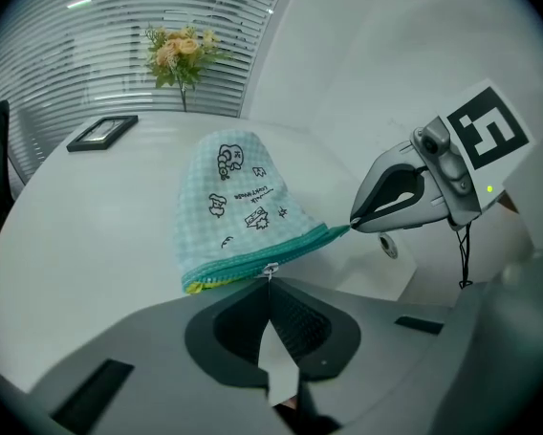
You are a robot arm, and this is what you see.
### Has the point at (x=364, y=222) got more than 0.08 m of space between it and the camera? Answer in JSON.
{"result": true}

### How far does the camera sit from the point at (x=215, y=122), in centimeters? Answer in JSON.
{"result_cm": 33.2}

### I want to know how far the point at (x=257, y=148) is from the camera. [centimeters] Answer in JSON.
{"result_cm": 16.9}

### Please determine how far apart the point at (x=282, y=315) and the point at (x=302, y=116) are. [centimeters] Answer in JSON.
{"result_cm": 63.4}

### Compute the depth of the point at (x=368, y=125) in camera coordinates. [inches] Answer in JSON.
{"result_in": 13.7}

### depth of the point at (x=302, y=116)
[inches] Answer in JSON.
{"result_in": 19.4}

